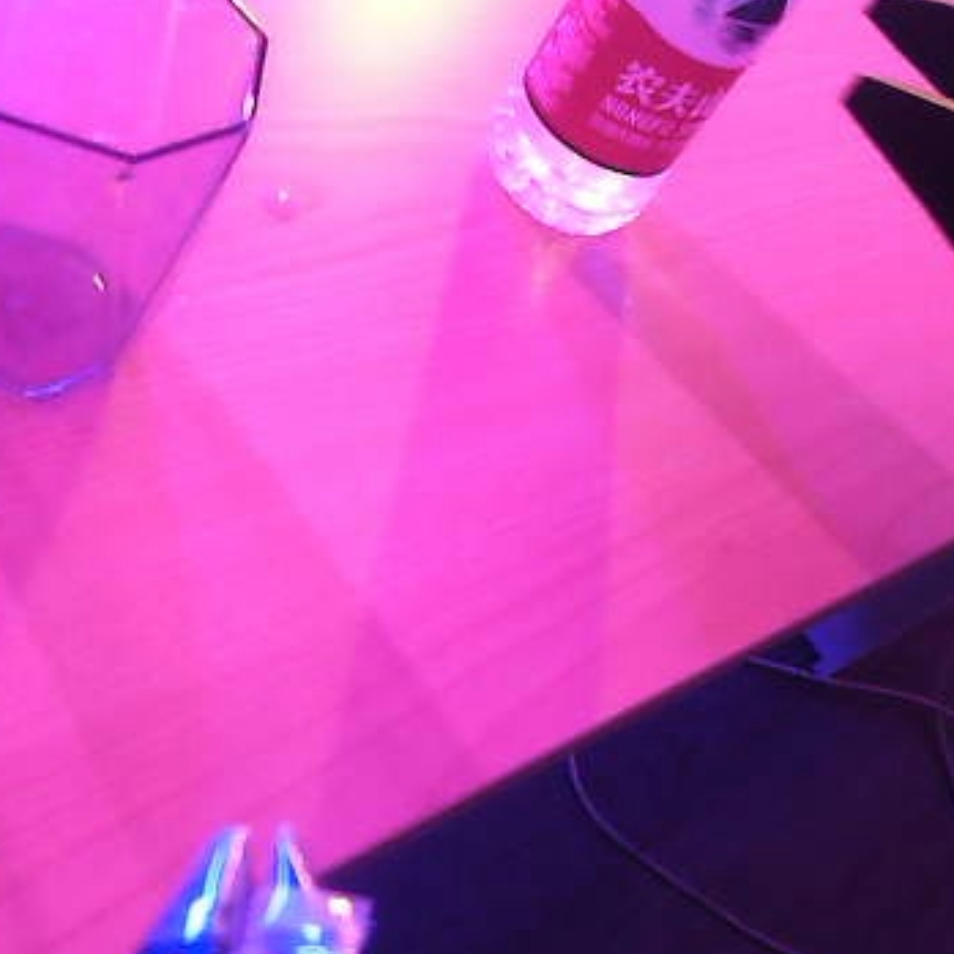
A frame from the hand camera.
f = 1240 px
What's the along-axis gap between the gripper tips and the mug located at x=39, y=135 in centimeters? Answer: 17.5 centimetres
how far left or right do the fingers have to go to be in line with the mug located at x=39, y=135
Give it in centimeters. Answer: 6.0 centimetres left
